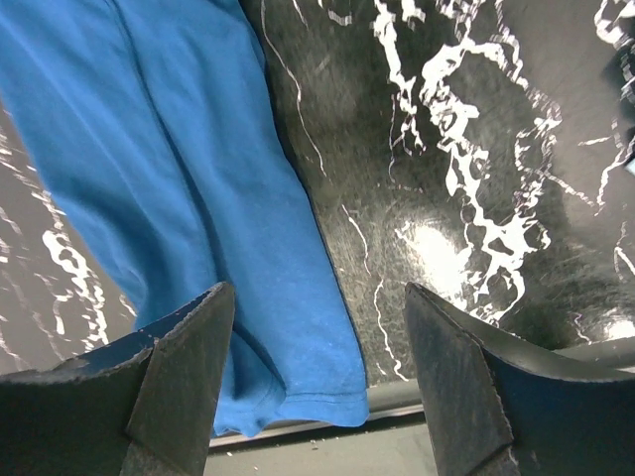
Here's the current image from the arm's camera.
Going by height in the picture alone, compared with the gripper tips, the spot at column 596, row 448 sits lower.
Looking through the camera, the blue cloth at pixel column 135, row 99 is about 248 mm away.
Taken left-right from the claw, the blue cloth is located 117 mm to the left.
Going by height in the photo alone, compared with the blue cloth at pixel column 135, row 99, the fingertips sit lower.
